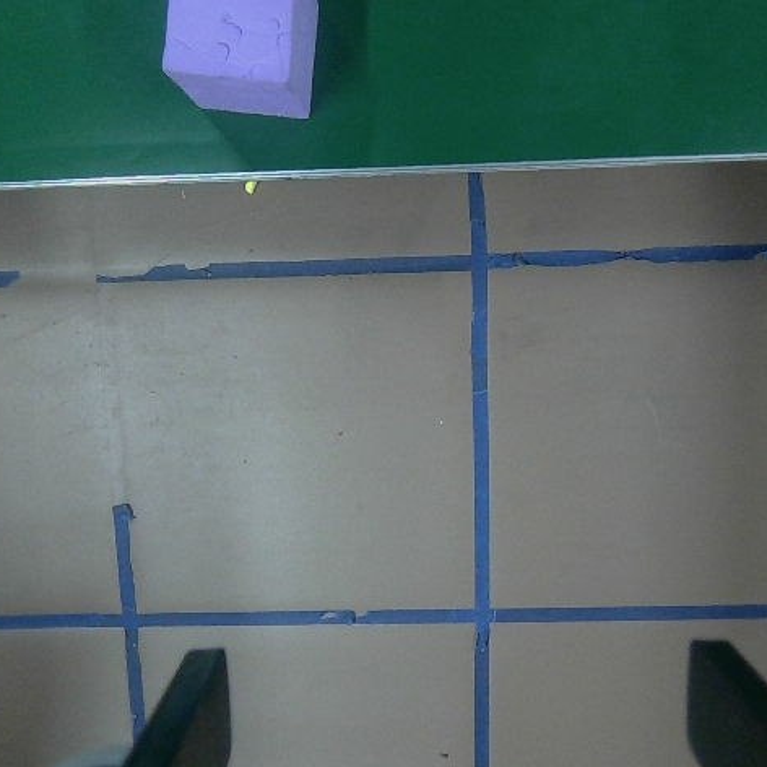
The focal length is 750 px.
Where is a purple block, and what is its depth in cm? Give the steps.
Location: (239, 56)
Endpoints: (164, 47), (313, 59)
Size in the image = √((313 − 164)² + (59 − 47)²) = 149 px
Actual size ≈ 7.0 cm
Depth = focal length × actual size / size in the image = 750 × 7.0 / 149 = 35.2 cm
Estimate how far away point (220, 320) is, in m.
0.496
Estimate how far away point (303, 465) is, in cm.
50.8
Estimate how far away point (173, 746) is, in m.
0.112
